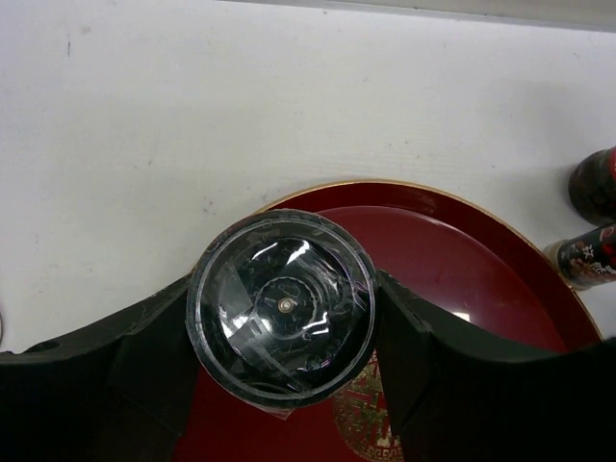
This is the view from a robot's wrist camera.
Operator: What's the depth to the point at (288, 307) in inches? Answer in JSON.
Robot: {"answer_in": 4.9}
Operator: What's the depth to the point at (331, 68) in inches? Answer in JSON.
Robot: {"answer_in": 13.1}
Operator: What's the depth to the point at (484, 29) in inches? Answer in JSON.
Robot: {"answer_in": 14.3}
Operator: What's the depth to the point at (375, 370) in inches? Answer in JSON.
Robot: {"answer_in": 3.6}
Operator: What's the depth to the point at (376, 319) in inches? Answer in JSON.
Robot: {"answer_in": 3.6}
Operator: What's the depth to the point at (465, 282) in inches? Answer in JSON.
Robot: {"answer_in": 10.9}
Operator: Could you estimate how far the point at (98, 206) is from the camera in inches? Answer in JSON.
Robot: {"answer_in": 10.8}
